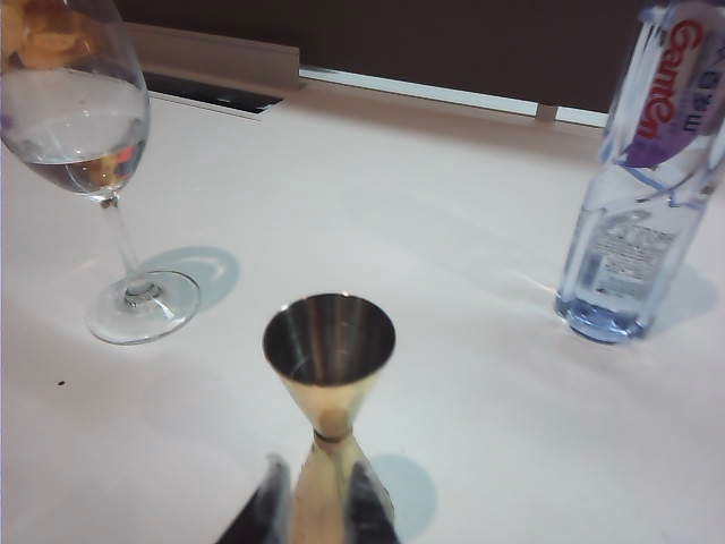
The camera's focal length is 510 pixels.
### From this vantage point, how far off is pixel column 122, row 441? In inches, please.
Approximately 10.9 inches.

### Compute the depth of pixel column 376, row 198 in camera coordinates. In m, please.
I'd estimate 0.474 meters.

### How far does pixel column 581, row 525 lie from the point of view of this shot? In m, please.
It's roughly 0.242 meters from the lens.

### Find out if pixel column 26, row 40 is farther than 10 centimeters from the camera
yes

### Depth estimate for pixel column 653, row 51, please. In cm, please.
Roughly 23.2 centimeters from the viewpoint.

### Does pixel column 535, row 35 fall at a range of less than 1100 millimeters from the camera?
yes

